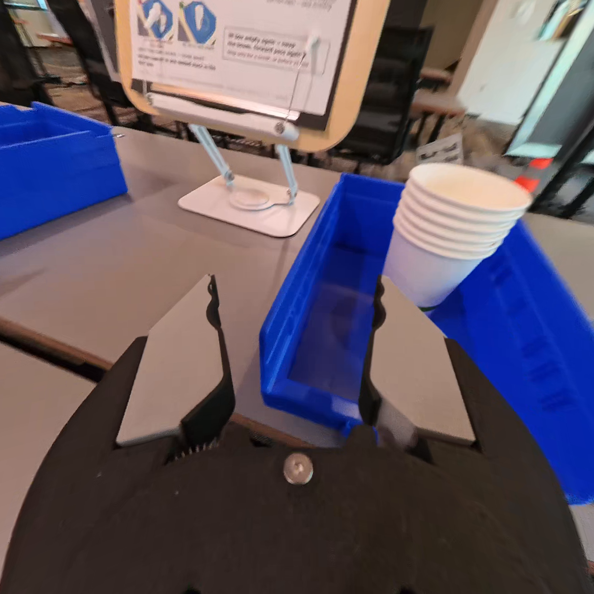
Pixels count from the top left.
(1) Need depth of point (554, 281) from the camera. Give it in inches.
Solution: 8.1in
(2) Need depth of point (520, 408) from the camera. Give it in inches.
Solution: 7.9in
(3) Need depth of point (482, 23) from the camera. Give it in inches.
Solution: 174.9in
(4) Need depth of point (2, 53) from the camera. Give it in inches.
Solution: 53.0in
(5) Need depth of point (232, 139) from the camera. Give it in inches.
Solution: 110.4in
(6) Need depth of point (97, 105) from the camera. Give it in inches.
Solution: 137.8in
